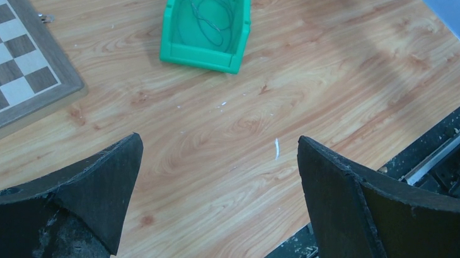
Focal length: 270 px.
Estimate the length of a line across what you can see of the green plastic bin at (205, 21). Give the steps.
True span ≈ 12.1 cm
Edges: (166, 5), (250, 19)
Span in the image = √((250 − 166)² + (19 − 5)²) = 85 px
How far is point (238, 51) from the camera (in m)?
0.401
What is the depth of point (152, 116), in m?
0.393
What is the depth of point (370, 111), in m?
0.481
